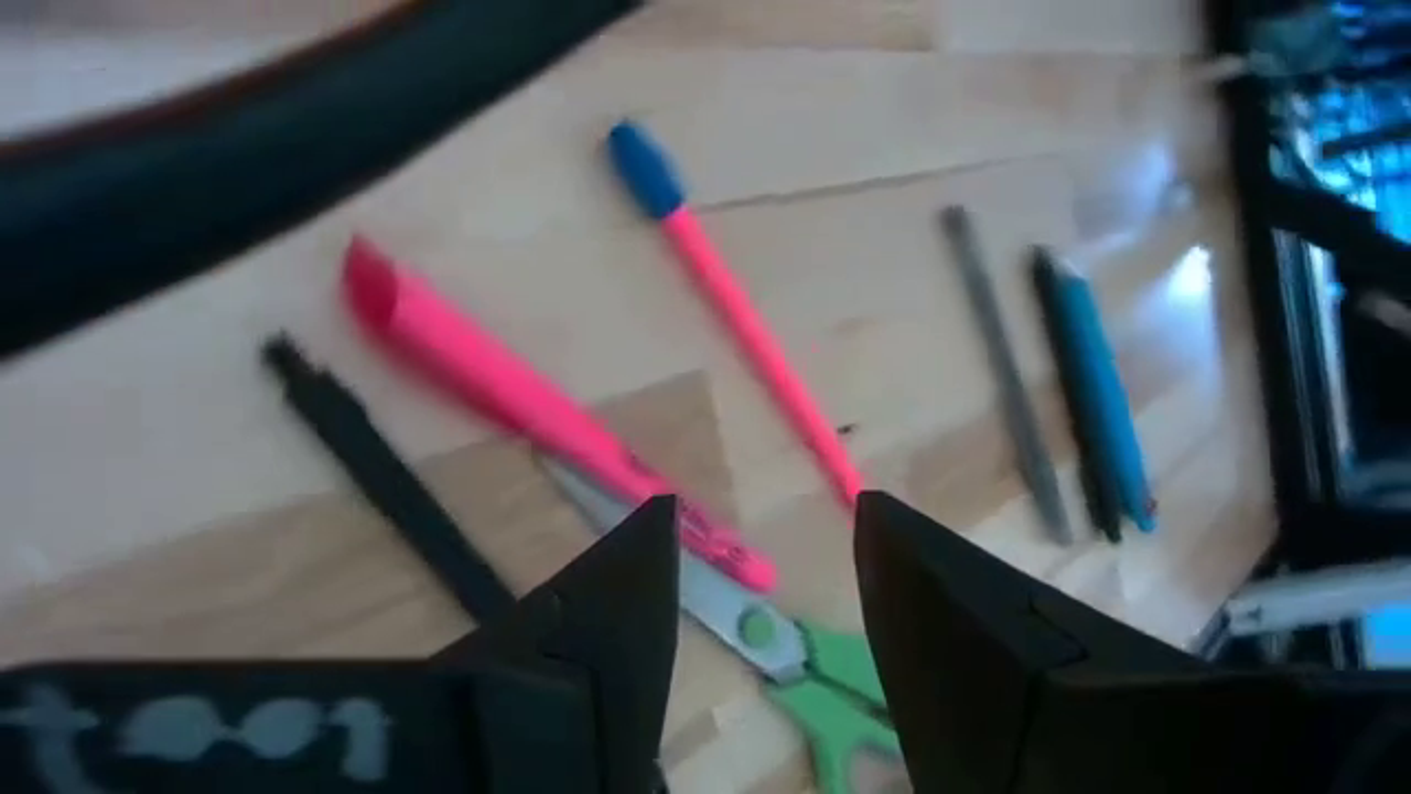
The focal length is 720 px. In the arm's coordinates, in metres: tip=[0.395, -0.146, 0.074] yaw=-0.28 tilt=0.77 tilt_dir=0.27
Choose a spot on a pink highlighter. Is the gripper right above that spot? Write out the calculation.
Pink highlighter: at (408, 318)
Spot straight below the gripper: (541, 491)
Gap right in the picture ~ -0.034 m
Gap up in the picture ~ 0.037 m
Picture right, in the arm's axes = (cos(yaw), sin(yaw)) = (cos(-0.28), sin(-0.28)) = (0.961, -0.276)
Picture up, in the arm's axes = (-sin(yaw), cos(yaw)) = (0.276, 0.961)
Move = gap right * picture right + gap up * picture up = -0.034 * (0.961, -0.276) + 0.037 * (0.276, 0.961) = (-0.022, 0.045) m
Goal = tip + move = (0.395, -0.146) + (-0.022, 0.045) = (0.373, -0.101) m
Length of the move = sqrt((-0.022)**2 + 0.045**2) = 0.050 m
Lined up (within 0.02 m)? 0.050 >= 0.02, so no
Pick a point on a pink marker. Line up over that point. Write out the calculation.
Pink marker: at (644, 168)
Spot straight below the gripper: (541, 491)
Gap right in the picture ~ 0.025 m
Gap up in the picture ~ 0.081 m
Picture right, in the arm's axes = (cos(yaw), sin(yaw)) = (cos(-0.28), sin(-0.28)) = (0.961, -0.276)
Picture up, in the arm's axes = (-sin(yaw), cos(yaw)) = (0.276, 0.961)
Move = gap right * picture right + gap up * picture up = 0.025 * (0.961, -0.276) + 0.081 * (0.276, 0.961) = (0.046, 0.071) m
Goal = tip + move = (0.395, -0.146) + (0.046, 0.071) = (0.441, -0.075) m
Length of the move = sqrt(0.046**2 + 0.071**2) = 0.085 m
Lined up before the move (within 0.02 m)? 0.085 >= 0.02, so no
